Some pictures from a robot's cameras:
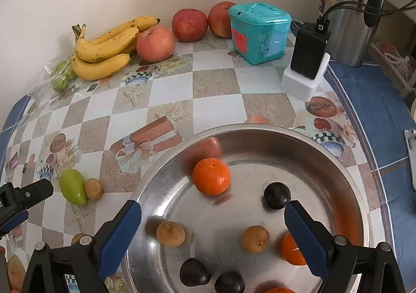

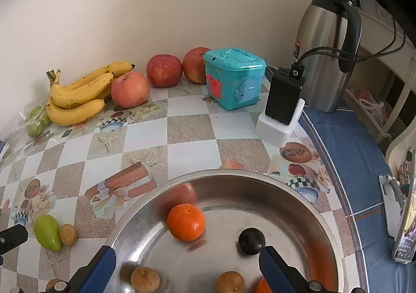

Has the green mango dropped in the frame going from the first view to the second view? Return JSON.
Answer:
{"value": "yes"}
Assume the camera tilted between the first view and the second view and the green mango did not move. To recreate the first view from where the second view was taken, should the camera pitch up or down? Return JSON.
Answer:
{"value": "down"}
